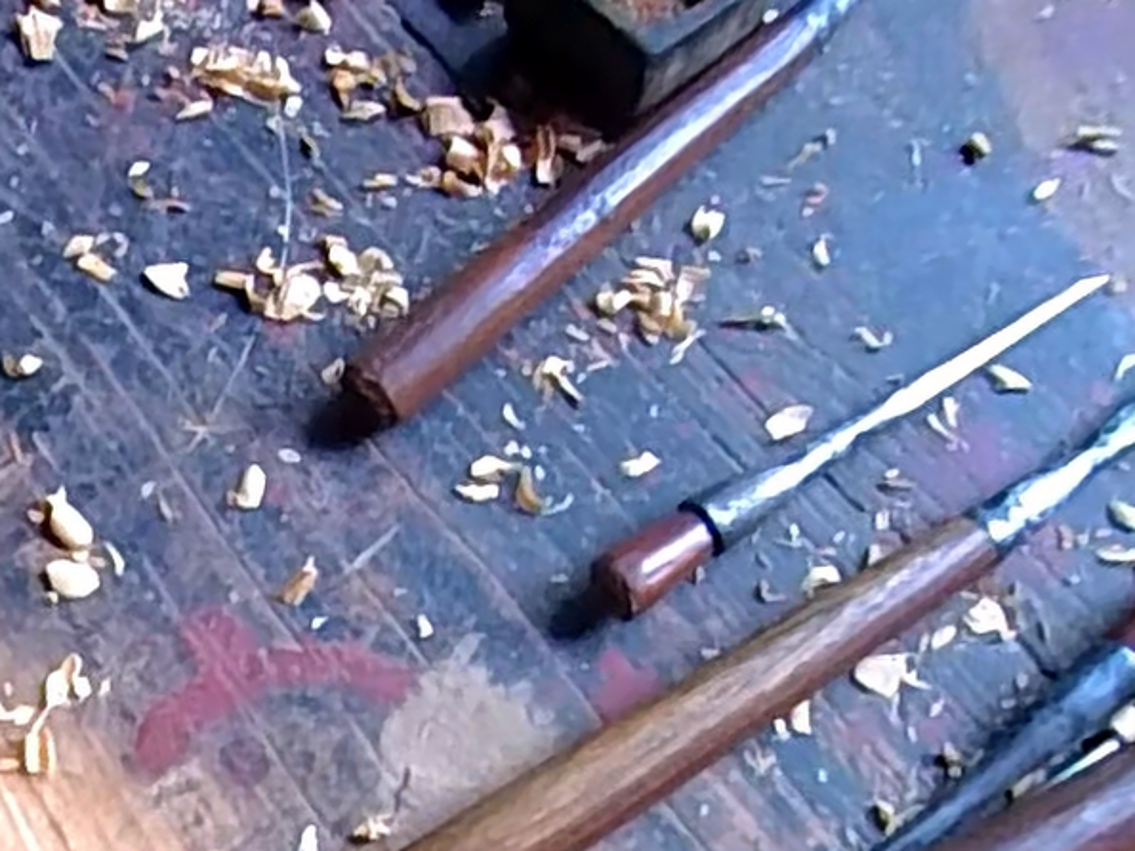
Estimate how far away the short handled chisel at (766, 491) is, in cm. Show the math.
Edge pixels: (610, 615), (1091, 276)
Physical size ≈ 12.8 cm
Size in pixels = √((1091 - 610)² + (615 - 276)²) = 588 px
Focal length ≈ 1280 px
Depth = focal length × physical size / size in pixels = 1280 × 12.8 / 588 = 27.9 cm
